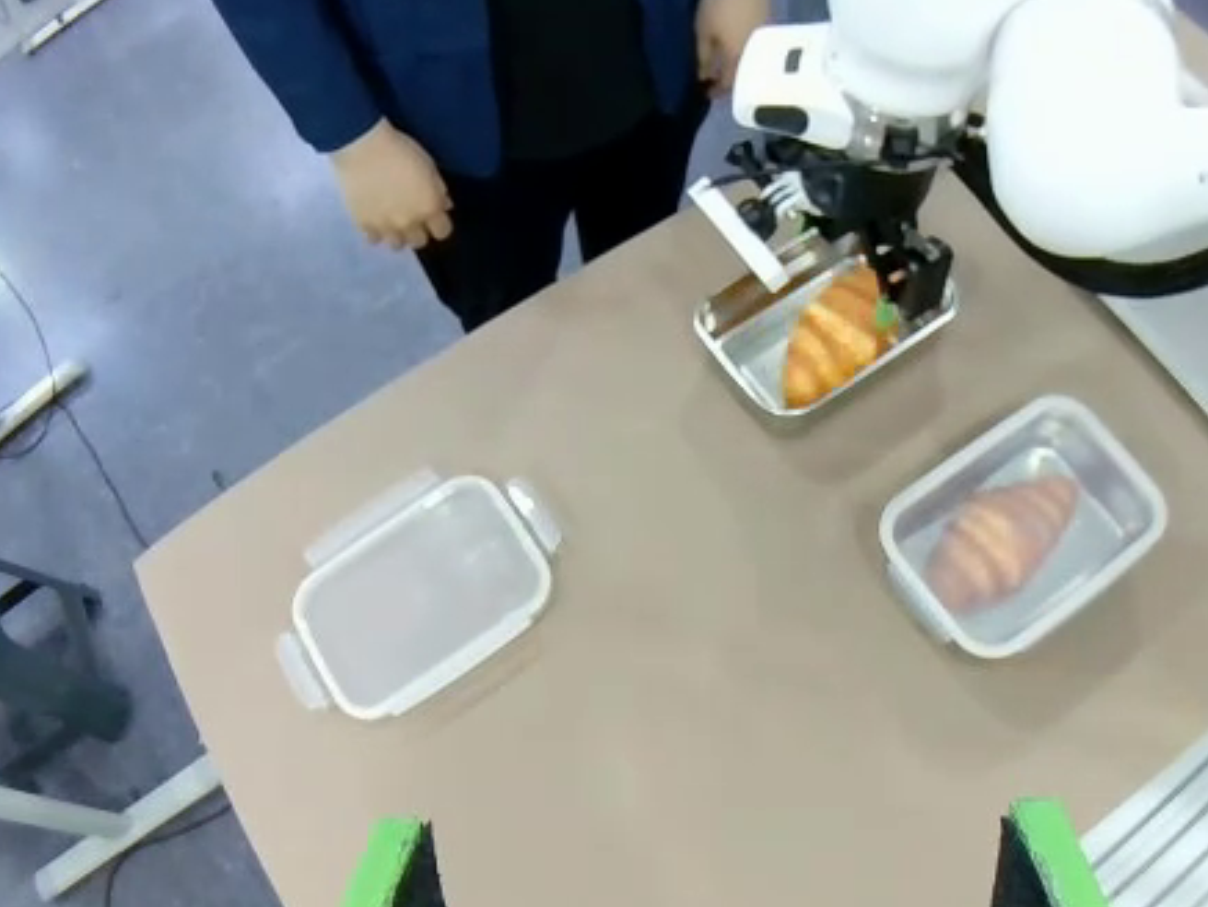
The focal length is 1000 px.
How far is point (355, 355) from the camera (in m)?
1.831
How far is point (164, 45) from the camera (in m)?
2.239
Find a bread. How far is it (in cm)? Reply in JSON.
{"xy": [830, 338], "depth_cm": 71.8}
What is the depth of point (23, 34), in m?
2.363
